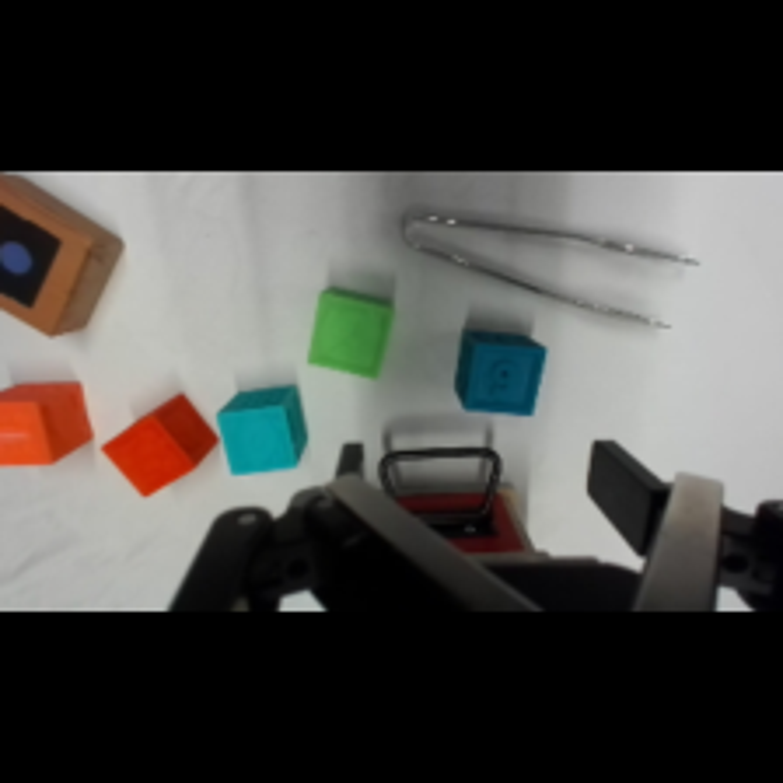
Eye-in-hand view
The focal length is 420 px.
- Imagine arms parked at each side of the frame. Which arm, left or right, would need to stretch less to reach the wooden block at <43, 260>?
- left
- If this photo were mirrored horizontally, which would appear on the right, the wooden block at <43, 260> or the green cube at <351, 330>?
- the wooden block
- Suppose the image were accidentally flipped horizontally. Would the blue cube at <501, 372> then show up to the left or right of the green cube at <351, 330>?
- left
